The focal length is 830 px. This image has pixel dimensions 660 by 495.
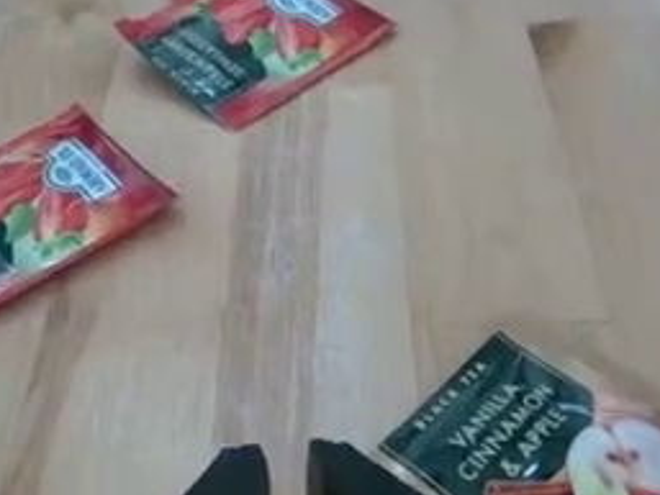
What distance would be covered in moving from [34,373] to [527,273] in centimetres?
12.7

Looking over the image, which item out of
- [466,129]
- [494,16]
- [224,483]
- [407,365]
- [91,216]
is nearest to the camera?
[224,483]

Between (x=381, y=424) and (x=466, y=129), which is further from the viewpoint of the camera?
(x=466, y=129)

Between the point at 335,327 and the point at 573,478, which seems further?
the point at 335,327

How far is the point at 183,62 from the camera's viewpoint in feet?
0.921

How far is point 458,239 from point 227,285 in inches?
2.47

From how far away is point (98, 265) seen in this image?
22.4cm

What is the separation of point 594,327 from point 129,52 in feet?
0.605

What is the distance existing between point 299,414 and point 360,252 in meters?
0.054

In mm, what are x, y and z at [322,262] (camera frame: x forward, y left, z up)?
(224, 3, -4)

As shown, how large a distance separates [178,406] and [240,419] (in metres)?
0.015

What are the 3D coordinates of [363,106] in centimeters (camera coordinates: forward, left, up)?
(27.2, -0.9, 4.4)

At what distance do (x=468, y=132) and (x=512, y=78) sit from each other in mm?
30

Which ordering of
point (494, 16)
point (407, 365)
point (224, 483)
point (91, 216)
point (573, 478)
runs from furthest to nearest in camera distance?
point (494, 16), point (91, 216), point (407, 365), point (573, 478), point (224, 483)

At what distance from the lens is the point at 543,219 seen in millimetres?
235

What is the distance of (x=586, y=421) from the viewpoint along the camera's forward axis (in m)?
0.184

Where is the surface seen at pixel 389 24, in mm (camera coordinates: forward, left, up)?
(297, -19, 76)

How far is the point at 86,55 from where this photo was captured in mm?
298

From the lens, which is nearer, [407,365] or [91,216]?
[407,365]

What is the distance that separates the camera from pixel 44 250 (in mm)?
224

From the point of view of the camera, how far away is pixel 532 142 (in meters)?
0.257

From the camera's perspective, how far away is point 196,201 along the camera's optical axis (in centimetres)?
24.2

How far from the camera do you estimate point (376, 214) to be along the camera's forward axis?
23.7 cm
